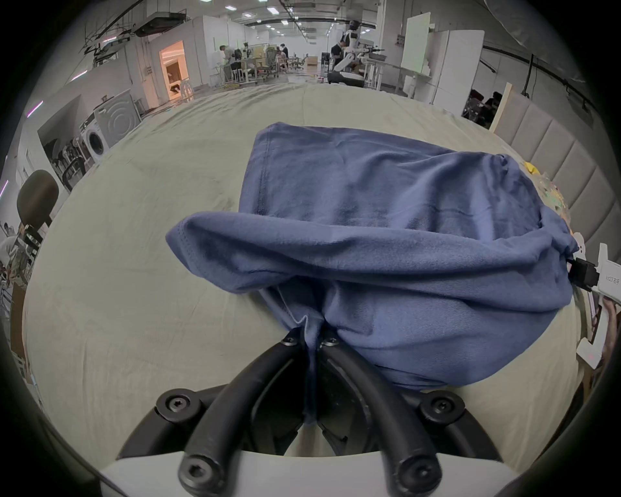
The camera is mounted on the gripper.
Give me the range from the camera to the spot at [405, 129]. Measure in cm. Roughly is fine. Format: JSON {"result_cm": 27}
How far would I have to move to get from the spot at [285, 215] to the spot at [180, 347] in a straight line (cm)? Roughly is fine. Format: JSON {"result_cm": 12}
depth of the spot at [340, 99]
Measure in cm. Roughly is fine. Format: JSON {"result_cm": 36}
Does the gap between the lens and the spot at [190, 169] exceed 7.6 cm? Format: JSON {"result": true}
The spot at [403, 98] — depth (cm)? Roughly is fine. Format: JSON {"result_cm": 51}
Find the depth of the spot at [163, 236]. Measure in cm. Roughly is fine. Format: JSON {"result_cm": 13}
